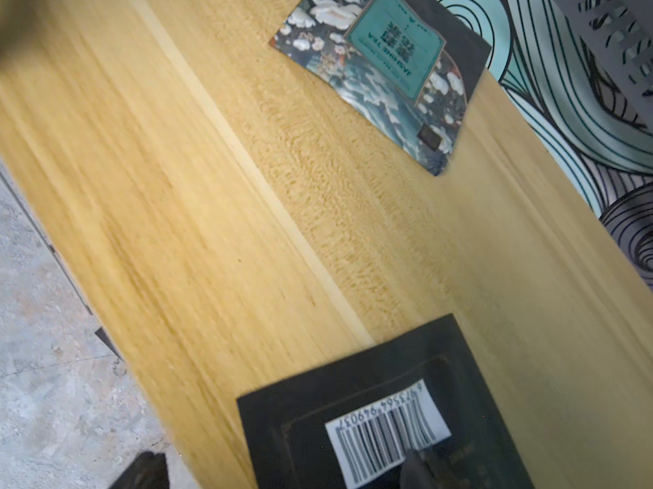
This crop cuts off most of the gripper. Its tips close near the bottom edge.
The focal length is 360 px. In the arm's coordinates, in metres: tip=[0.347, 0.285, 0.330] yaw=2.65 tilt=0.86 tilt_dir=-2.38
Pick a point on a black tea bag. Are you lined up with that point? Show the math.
Black tea bag: pixel (315, 449)
Where the gripper would land if it went straight down: (279, 469)
Gap right in the image: about 0.007 m
Gap up in the image: about 0.005 m
Image right, in the arm's axes = (cos(yaw), sin(yaw)) = (cos(2.65), sin(2.65)) = (-0.882, 0.472)
Image up, in the arm's axes = (-sin(yaw), cos(yaw)) = (-0.472, -0.882)
Move = gap right * image right + gap up * image up = 0.007 * (-0.882, 0.472) + 0.005 * (-0.472, -0.882) = (-0.009, -0.001) m
Target = tip + move = (0.347, 0.285) + (-0.009, -0.001) = (0.338, 0.284) m
Distance to move = sqrt((-0.009)^2 + (-0.001)^2) = 0.009 m
Lined up (within 0.02 m)? 0.009 < 0.02, so yes
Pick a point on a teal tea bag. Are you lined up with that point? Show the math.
Teal tea bag: pixel (382, 57)
Where the gripper would land if it went straight down: (279, 469)
Gap right in the image: about 0.041 m
Gap up in the image: about 0.139 m
Image right, in the arm's axes = (cos(yaw), sin(yaw)) = (cos(2.65), sin(2.65)) = (-0.882, 0.472)
Image up, in the arm's axes = (-sin(yaw), cos(yaw)) = (-0.472, -0.882)
Move = gap right * image right + gap up * image up = 0.041 * (-0.882, 0.472) + 0.139 * (-0.472, -0.882) = (-0.102, -0.103) m
Target = tip + move = (0.347, 0.285) + (-0.102, -0.103) = (0.245, 0.182) m
Distance to move = sqrt((-0.102)^2 + (-0.103)^2) = 0.145 m
Lined up (within 0.02 m)? 0.145 >= 0.02, so no
